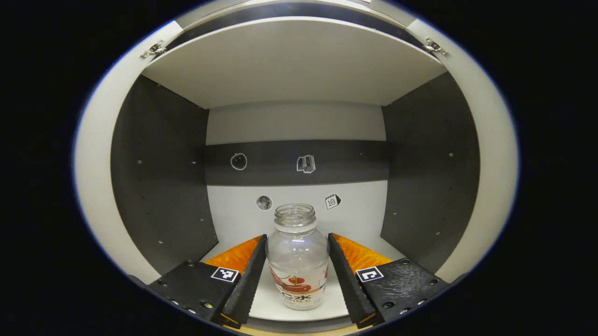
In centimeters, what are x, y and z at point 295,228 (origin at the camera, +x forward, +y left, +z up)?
(11.5, 0.2, -5.6)

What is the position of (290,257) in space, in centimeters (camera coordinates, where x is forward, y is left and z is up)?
(11.0, 0.7, -8.7)

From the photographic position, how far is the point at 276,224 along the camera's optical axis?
0.393 feet

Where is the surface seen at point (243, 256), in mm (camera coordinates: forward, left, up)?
(102, 47, -85)

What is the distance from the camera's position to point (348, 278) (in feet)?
0.23

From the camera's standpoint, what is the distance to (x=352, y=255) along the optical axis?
0.10 meters

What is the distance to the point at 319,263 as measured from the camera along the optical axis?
0.11 meters

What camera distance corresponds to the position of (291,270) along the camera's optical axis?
0.11 m

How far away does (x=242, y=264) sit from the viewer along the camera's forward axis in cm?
9.0

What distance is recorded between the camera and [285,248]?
113 millimetres

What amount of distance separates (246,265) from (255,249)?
26 millimetres

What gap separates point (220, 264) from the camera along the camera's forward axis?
8.2 cm

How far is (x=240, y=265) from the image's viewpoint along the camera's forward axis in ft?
0.29
